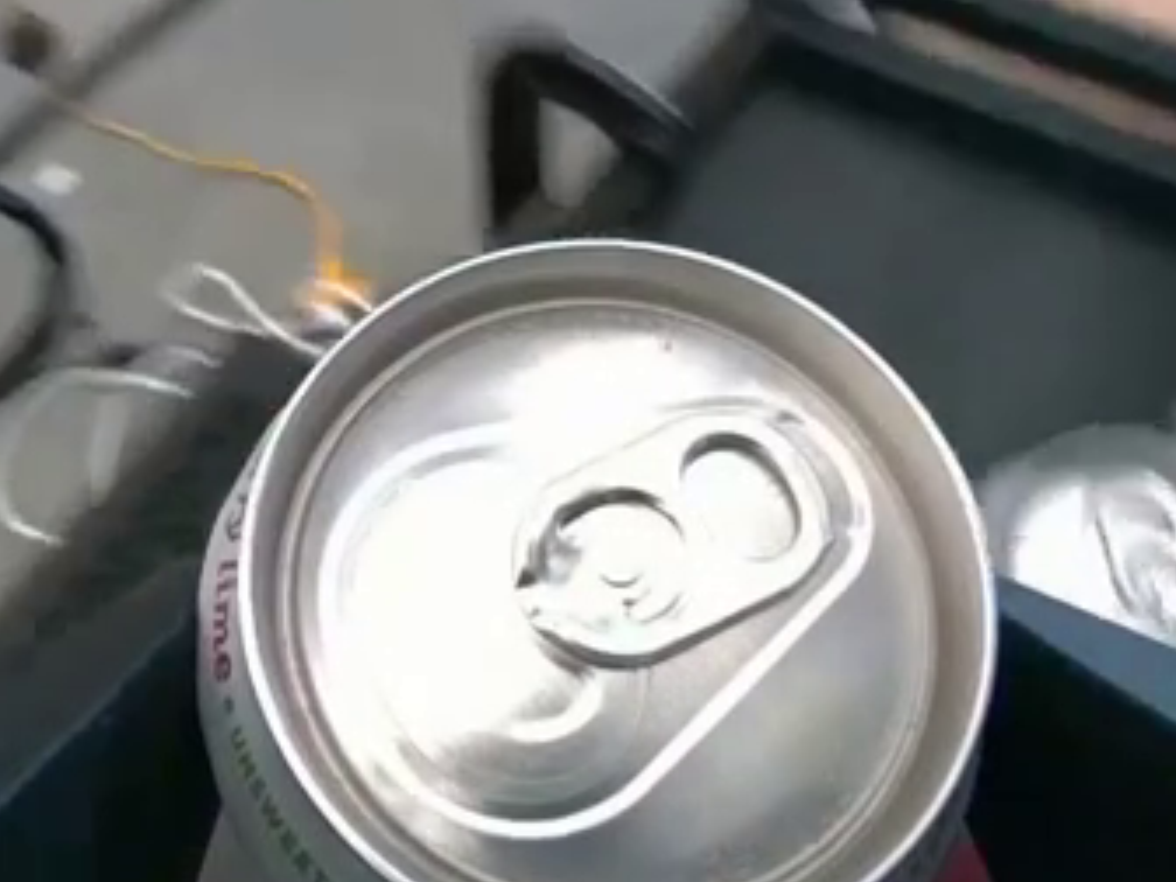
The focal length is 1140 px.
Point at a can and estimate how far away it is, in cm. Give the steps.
Location: (603, 603)
Edges: (201, 638), (992, 638)
Apparent span = 992 - 201 = 791 px
Real span: about 6.1 cm
Depth = focal length * real span / apparent span = 1140 * 6.1 / 791 = 8.8 cm
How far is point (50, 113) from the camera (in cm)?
163.7
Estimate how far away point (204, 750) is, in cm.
9.3
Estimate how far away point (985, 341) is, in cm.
34.7
